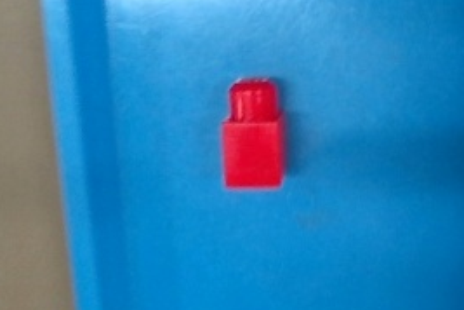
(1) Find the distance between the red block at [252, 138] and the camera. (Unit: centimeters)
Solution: about 35.5 cm
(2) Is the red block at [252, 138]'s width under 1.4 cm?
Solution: no
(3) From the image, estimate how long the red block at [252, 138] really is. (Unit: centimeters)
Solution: about 5.9 cm
